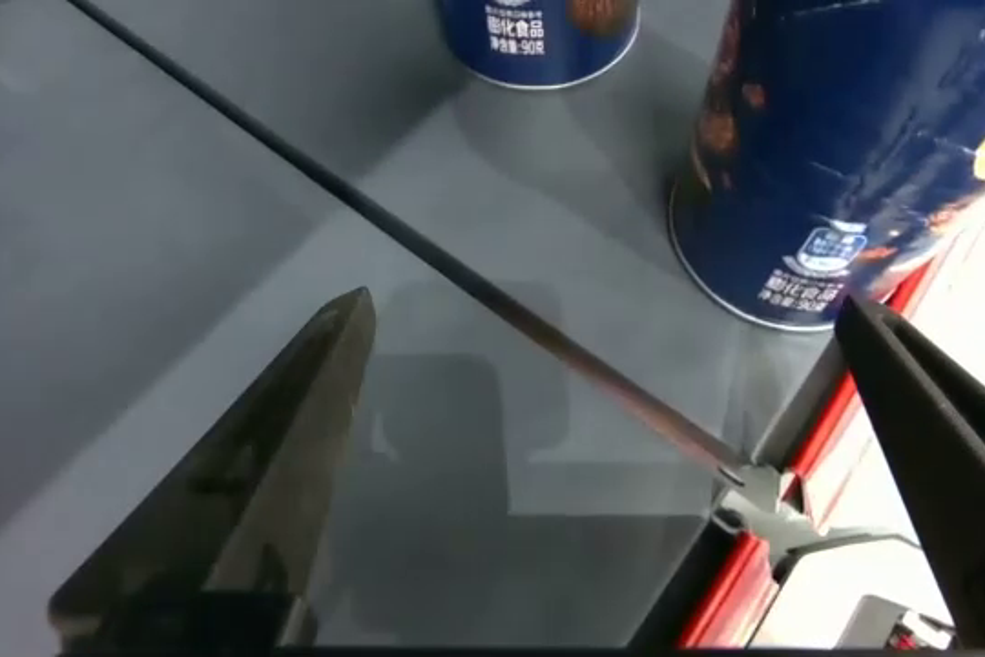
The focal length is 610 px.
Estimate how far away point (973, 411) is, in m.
0.097
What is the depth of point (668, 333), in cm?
16.2
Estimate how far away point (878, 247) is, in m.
0.129
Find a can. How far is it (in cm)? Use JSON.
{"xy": [535, 44], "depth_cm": 18.2}
